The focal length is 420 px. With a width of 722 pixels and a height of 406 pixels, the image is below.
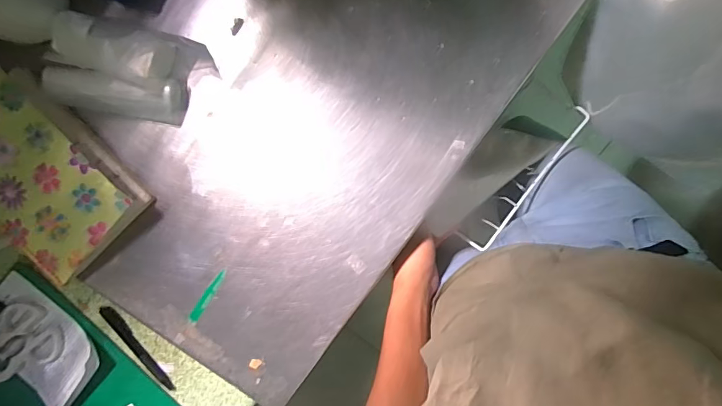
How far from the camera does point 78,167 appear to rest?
43.9 centimetres

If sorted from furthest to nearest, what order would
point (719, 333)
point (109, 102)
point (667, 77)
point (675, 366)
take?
point (109, 102)
point (667, 77)
point (719, 333)
point (675, 366)

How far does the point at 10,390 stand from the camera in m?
0.56

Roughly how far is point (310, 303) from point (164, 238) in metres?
0.18

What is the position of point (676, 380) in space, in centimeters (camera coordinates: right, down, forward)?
(17.4, 9.7, 23.0)

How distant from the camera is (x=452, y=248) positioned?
592 mm

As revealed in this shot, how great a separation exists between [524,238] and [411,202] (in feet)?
0.46

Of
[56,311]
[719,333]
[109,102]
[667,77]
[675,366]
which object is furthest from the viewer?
[56,311]

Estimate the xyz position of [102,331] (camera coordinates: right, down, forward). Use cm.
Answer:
(-31.8, 15.8, 54.3)

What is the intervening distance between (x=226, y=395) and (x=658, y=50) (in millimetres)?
624

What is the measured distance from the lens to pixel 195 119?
0.47m

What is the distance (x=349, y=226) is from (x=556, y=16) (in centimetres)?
31.8

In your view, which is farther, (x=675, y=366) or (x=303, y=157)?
(x=303, y=157)

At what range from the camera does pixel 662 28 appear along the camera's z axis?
1.266ft

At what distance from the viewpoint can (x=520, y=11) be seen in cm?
43.8

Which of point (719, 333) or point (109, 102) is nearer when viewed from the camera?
point (719, 333)

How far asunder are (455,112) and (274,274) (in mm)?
272

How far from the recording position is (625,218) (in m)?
0.46

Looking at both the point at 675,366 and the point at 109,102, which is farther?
the point at 109,102

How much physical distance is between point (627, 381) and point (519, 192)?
0.36m

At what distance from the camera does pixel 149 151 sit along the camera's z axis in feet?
1.57

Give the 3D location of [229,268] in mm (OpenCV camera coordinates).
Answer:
(-149, 74, 491)

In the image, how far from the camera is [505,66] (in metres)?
0.45
